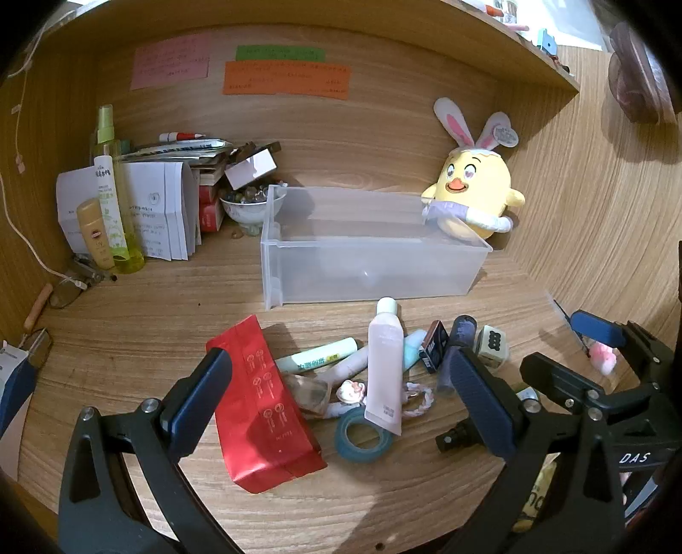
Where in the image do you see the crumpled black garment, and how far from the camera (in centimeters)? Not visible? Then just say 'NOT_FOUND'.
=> NOT_FOUND
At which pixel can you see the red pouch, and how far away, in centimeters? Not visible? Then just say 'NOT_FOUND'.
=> (267, 409), 14.0 cm
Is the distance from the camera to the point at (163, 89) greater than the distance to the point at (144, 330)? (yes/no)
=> Yes.
